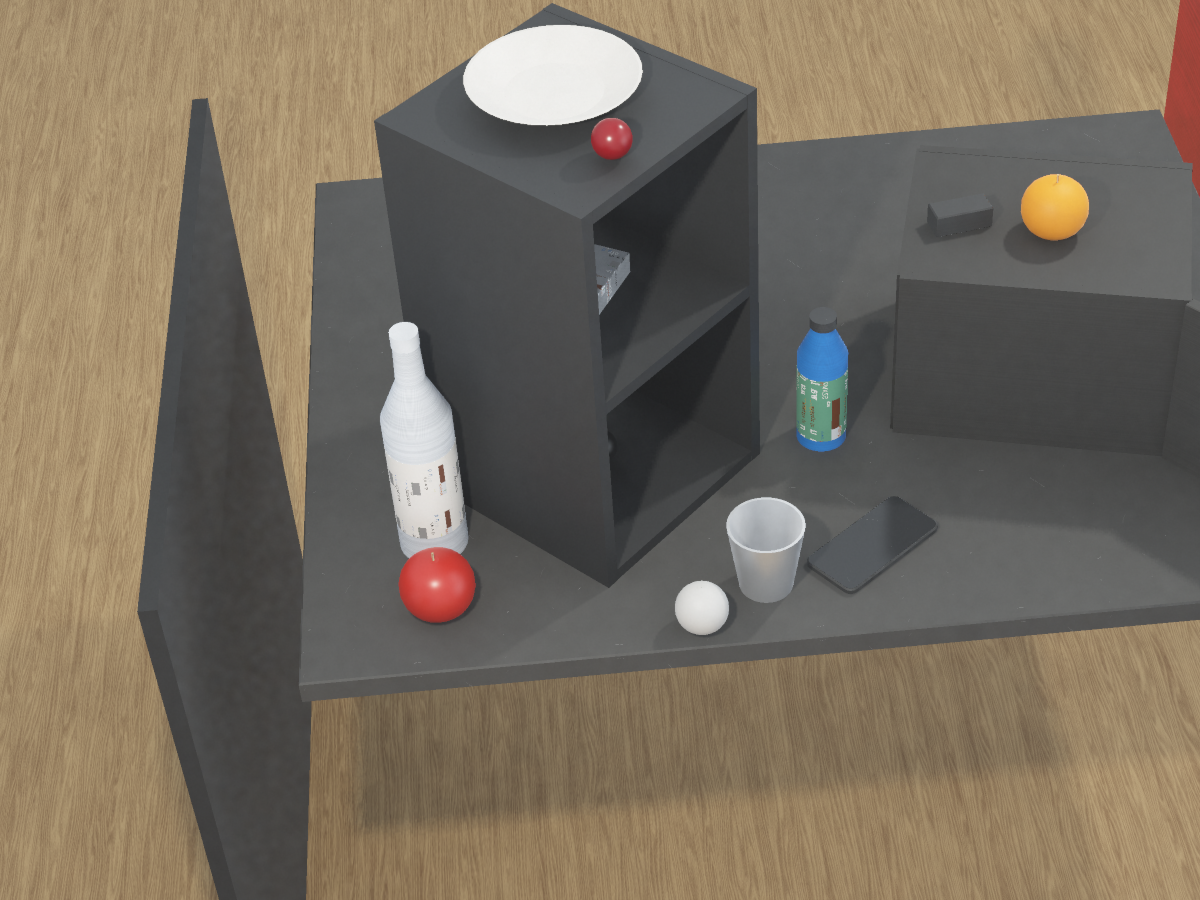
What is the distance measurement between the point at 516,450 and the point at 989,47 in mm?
2572

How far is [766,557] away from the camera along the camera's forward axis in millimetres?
2332

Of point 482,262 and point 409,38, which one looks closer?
point 482,262

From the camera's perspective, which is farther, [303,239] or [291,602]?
[303,239]

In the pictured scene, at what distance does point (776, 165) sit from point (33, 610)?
145.8 centimetres

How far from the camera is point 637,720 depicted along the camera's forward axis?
3.377 meters

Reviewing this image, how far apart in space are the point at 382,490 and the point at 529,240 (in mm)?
499

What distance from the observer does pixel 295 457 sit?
384.8 cm

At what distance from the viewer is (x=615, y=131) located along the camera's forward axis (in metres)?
2.126

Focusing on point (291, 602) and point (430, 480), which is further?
point (291, 602)

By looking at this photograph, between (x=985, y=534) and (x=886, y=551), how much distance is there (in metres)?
0.114

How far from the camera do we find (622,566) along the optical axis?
242.8cm

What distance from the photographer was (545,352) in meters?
2.251

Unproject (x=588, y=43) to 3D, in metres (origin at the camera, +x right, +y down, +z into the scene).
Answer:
(-0.012, -0.412, 2.277)

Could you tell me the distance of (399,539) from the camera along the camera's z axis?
2480mm

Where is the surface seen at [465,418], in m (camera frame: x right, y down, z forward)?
(-0.145, -0.034, 2.426)

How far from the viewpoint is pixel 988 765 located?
327.8cm

